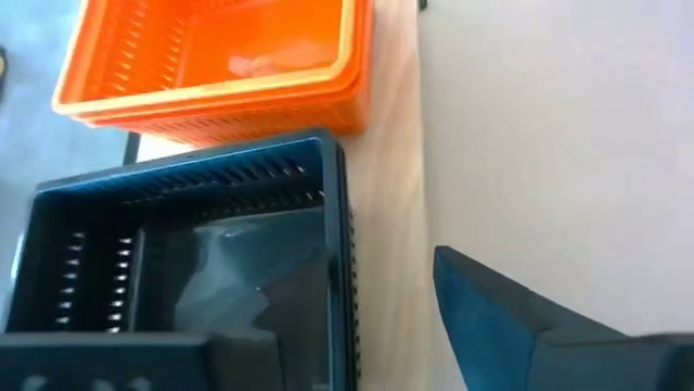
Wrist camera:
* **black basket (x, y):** (184,261)
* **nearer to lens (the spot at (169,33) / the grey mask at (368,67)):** Grey mask not visible.
